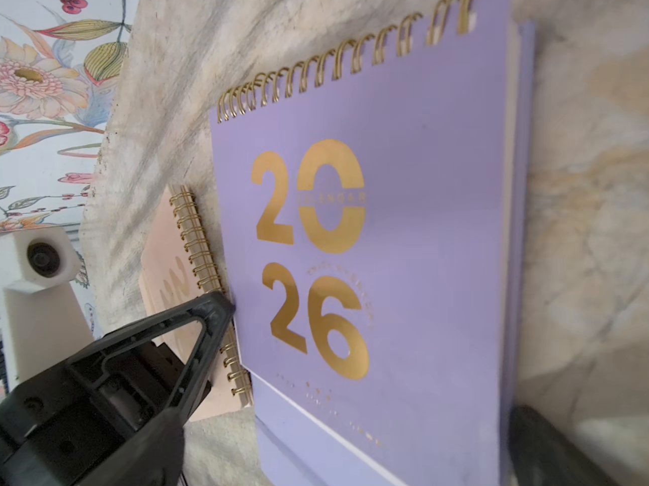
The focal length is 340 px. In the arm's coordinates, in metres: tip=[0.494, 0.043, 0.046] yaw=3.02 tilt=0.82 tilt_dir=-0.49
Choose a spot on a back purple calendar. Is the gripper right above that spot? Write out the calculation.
Back purple calendar: pixel (359, 172)
Where the gripper would land: (398, 396)
Error right in the image ≈ -0.016 m
Error up in the image ≈ 0.069 m
Image right, in the arm's axes = (cos(yaw), sin(yaw)) = (cos(3.02), sin(3.02)) = (-0.993, 0.121)
Image up, in the arm's axes = (-sin(yaw), cos(yaw)) = (-0.121, -0.993)
Move = error right · image right + error up · image up = -0.016 · (-0.993, 0.121) + 0.069 · (-0.121, -0.993) = (0.008, -0.070) m
Goal = tip + move = (0.494, 0.043) + (0.008, -0.070) = (0.502, -0.027) m
Distance to move = √(0.008² + (-0.070)²) = 0.070 m
Lined up (within 0.02 m)? 0.070 ≥ 0.02, so no
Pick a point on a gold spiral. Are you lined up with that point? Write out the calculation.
Gold spiral: pixel (232, 111)
Where the gripper would land: (398, 396)
Error right in the image ≈ -0.097 m
Error up in the image ≈ 0.094 m
Image right, in the arm's axes = (cos(yaw), sin(yaw)) = (cos(3.02), sin(3.02)) = (-0.993, 0.121)
Image up, in the arm's axes = (-sin(yaw), cos(yaw)) = (-0.121, -0.993)
Move = error right · image right + error up · image up = -0.097 · (-0.993, 0.121) + 0.094 · (-0.121, -0.993) = (0.085, -0.105) m
Goal = tip + move = (0.494, 0.043) + (0.085, -0.105) = (0.579, -0.062) m
Distance to move = √(0.085² + (-0.105)²) = 0.135 m
Lined up (within 0.02 m)? 0.135 ≥ 0.02, so no
